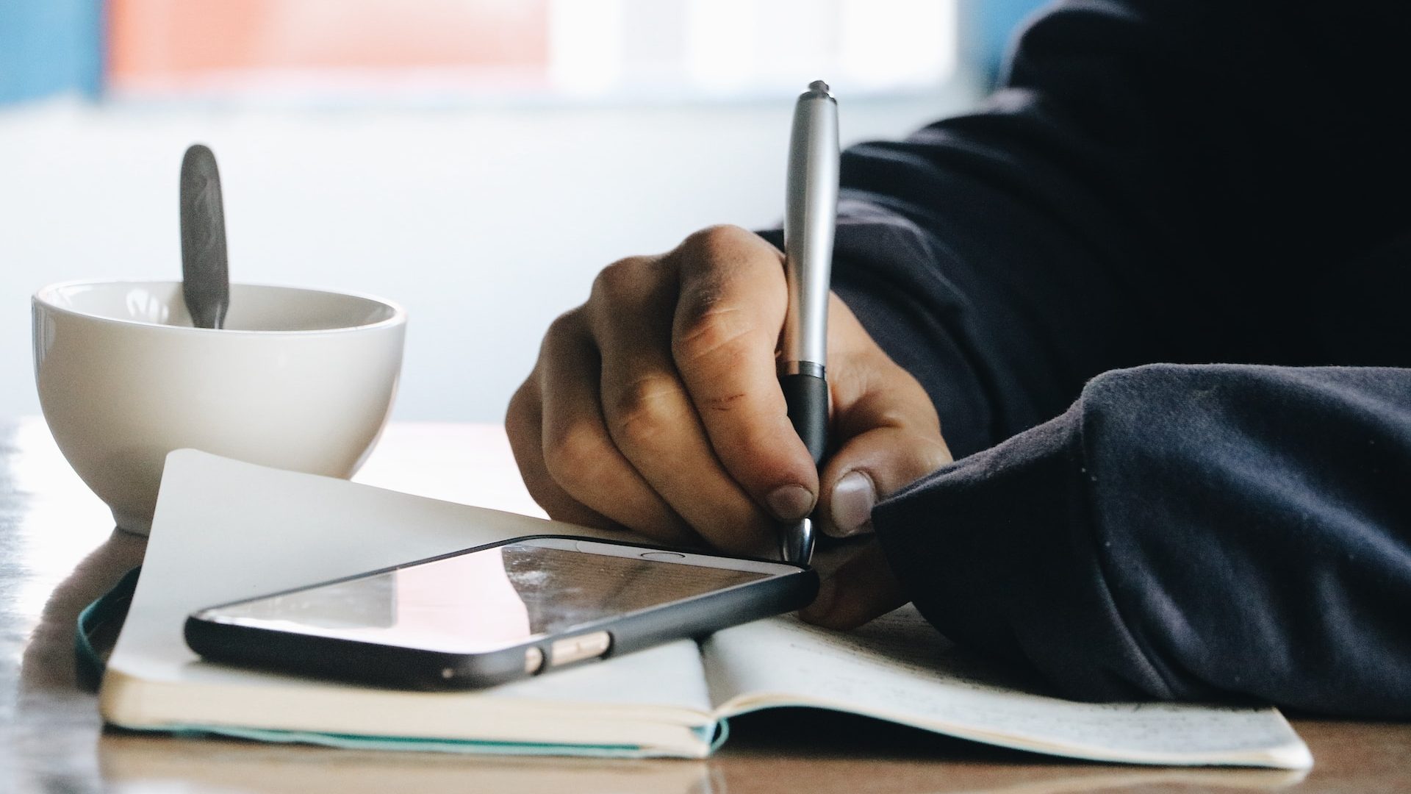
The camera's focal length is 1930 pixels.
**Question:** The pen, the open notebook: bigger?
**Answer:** open notebook

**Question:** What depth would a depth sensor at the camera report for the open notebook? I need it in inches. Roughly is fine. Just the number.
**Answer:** 15

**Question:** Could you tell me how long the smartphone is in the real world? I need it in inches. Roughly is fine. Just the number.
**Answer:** 5

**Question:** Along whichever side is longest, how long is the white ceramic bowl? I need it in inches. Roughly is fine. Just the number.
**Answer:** 4

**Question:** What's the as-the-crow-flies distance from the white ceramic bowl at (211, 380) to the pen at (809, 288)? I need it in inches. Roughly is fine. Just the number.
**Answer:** 7

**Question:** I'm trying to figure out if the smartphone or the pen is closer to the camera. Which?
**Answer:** smartphone

